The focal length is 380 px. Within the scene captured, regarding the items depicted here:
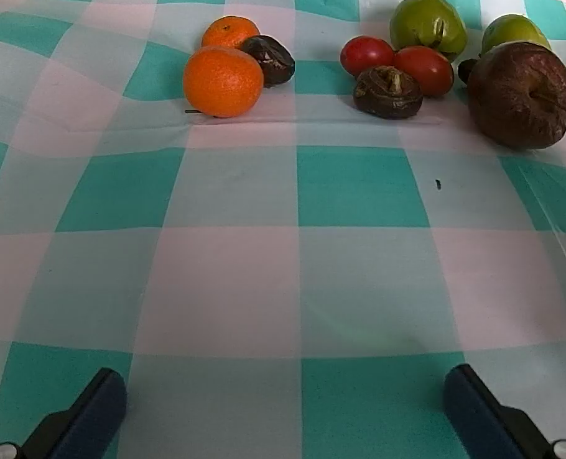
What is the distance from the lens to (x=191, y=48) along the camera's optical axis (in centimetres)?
25.9

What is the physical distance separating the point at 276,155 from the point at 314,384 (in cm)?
11.3

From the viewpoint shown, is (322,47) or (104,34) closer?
(104,34)

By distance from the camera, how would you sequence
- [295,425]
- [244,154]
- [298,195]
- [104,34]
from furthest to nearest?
[104,34], [244,154], [298,195], [295,425]

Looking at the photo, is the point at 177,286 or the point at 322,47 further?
the point at 322,47

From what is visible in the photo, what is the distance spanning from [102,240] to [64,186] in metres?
0.052

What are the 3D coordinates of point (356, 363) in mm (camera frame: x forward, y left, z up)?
(116, -24, -43)

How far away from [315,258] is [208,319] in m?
0.046

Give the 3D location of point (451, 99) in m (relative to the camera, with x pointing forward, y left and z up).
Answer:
(0.231, -0.113, 0.090)

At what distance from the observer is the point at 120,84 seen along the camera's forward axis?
0.722 ft

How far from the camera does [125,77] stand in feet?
0.729

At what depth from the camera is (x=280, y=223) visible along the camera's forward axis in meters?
0.156

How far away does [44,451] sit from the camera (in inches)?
2.39

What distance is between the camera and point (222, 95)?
186 millimetres

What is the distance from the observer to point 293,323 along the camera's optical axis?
126 millimetres

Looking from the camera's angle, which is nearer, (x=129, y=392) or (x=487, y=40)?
(x=129, y=392)

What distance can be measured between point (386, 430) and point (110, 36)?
271 millimetres

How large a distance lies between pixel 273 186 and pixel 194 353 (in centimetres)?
8.3

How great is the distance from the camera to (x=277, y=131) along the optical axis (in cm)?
20.0

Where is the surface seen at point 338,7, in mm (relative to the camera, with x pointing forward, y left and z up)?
(283, -45, 188)

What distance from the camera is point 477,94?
0.595 feet

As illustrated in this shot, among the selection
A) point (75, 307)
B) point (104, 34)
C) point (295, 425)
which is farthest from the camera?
point (104, 34)

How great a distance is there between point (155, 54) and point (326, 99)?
12.2 cm
